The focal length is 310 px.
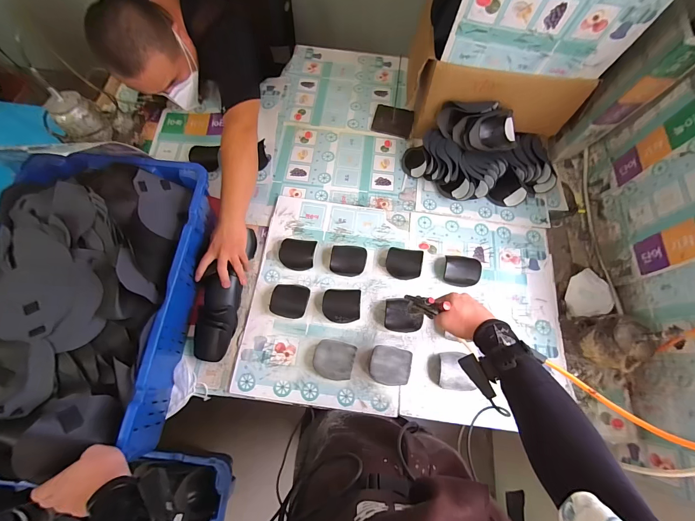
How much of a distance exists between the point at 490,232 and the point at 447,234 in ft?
0.409

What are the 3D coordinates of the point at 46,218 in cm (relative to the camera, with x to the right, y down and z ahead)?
(-61.5, -8.6, 62.5)

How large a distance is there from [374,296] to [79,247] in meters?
0.651

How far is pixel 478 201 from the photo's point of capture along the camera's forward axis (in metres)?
0.912

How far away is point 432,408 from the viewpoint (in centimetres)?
69.3

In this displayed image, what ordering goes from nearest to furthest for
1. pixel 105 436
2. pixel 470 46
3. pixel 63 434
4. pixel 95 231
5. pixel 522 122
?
pixel 63 434, pixel 105 436, pixel 95 231, pixel 470 46, pixel 522 122

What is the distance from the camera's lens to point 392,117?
1.006 metres

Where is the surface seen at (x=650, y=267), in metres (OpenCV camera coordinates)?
(0.722, 0.016, 0.726)

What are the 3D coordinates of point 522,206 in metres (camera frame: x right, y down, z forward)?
(0.519, -0.158, 0.903)

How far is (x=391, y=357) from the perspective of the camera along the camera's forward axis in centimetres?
69.7

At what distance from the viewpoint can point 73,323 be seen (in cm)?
57.0

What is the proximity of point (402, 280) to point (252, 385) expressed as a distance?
0.444m

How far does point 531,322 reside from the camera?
78.2 cm

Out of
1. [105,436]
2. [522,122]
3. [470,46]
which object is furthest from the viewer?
[522,122]

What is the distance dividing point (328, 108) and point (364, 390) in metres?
0.896

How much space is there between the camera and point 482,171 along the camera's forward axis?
86.1 centimetres

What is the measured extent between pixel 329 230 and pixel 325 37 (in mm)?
1553

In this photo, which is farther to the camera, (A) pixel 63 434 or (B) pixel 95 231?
(B) pixel 95 231

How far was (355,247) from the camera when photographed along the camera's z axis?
80.3cm

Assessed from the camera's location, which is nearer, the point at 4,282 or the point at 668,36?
the point at 4,282

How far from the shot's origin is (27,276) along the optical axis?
58.7 cm

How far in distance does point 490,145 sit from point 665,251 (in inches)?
18.43

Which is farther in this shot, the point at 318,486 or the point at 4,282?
the point at 4,282
